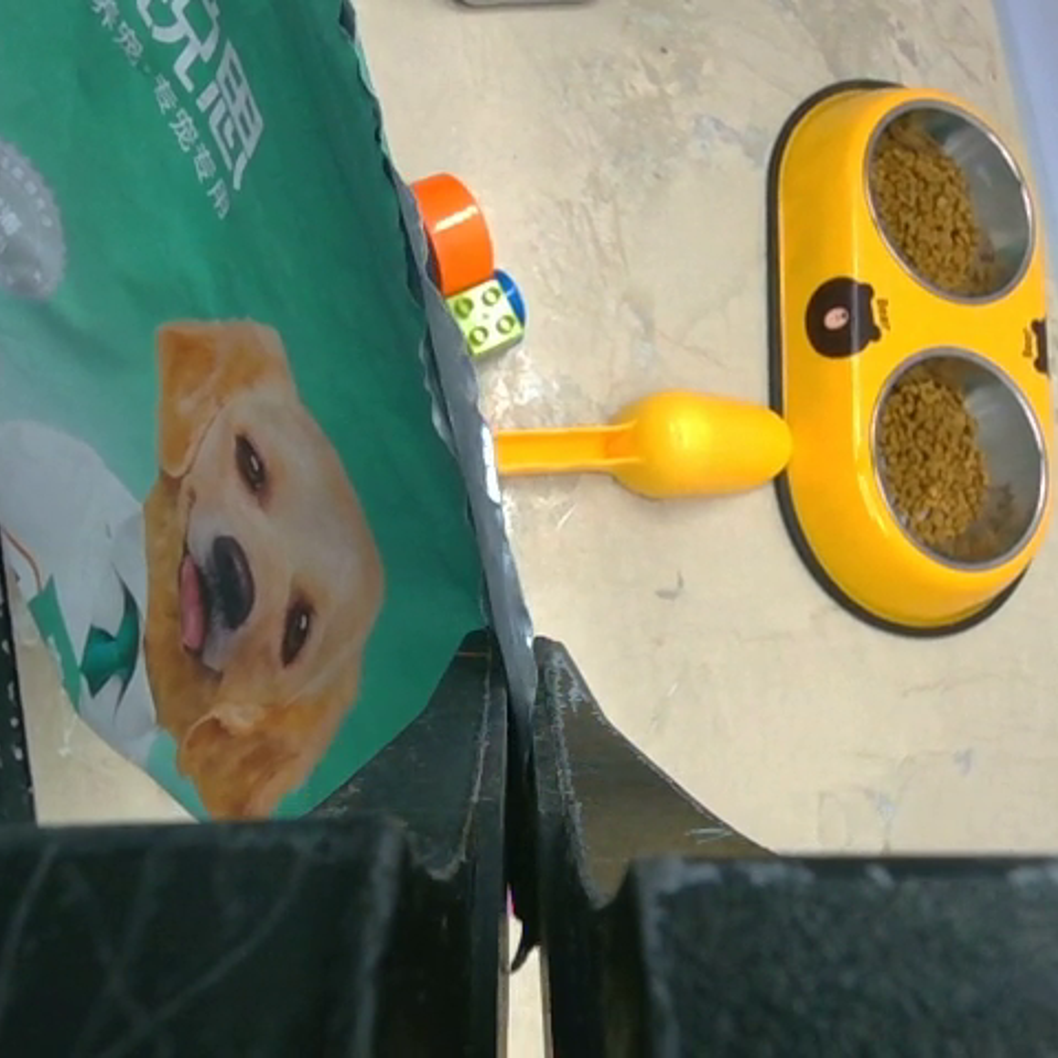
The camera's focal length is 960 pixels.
Okay, and how long is the yellow double bowl?
A: 67.1 centimeters
B: 34.9 centimeters
B
Between the kibble at 922,188 and the yellow scoop, which is nearer the lens?
A: the yellow scoop
B: the kibble
A
How far back from the lens is the yellow double bowl?
A: 28.6 centimeters
B: 7.2 centimeters
C: 57.2 centimeters
D: 14.3 centimeters
C
